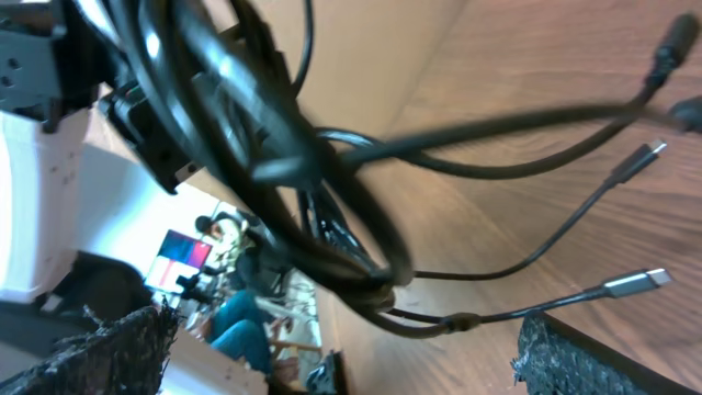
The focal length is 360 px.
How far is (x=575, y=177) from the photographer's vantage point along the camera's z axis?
15.11 inches

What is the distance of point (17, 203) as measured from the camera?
0.884ft

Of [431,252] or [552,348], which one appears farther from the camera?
[431,252]

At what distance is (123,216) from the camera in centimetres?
317.8

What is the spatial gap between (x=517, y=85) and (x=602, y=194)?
0.273 m

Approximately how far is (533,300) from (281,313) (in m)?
2.915

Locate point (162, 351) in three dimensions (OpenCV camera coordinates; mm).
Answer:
(-47, 40, 90)

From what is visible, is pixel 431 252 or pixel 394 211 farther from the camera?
pixel 394 211

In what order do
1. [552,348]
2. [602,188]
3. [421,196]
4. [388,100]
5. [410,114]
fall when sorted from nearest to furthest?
[552,348] → [602,188] → [421,196] → [410,114] → [388,100]

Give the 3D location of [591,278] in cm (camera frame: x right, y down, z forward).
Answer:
(22.1, 7.5, 32.2)

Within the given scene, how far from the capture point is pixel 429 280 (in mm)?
526

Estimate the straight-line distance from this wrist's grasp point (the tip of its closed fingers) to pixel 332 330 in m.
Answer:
0.685

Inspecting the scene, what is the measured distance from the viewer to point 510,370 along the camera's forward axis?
1.158ft

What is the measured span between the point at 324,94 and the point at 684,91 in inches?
27.48

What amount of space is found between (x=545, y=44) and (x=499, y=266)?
1.134 ft

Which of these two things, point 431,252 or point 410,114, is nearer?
point 431,252

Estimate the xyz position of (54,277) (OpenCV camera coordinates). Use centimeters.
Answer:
(-26.9, 7.4, 32.3)

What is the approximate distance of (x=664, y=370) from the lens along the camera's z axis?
0.827ft

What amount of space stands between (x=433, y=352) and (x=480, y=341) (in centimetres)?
7.8

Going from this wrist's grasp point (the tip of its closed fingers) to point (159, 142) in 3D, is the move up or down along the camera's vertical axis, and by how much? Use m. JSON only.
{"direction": "up", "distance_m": 0.062}

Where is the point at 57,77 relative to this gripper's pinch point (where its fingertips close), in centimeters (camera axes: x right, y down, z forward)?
(-17.8, -10.7, 12.2)

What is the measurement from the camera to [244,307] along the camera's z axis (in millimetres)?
2138

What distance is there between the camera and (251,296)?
2.232 metres

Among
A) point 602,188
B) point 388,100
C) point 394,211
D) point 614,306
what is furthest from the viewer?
point 388,100

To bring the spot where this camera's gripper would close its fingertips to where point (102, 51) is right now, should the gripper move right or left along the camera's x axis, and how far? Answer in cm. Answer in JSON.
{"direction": "left", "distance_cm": 16.7}

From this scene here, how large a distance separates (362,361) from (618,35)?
0.576 meters

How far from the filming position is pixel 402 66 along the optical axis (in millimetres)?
898
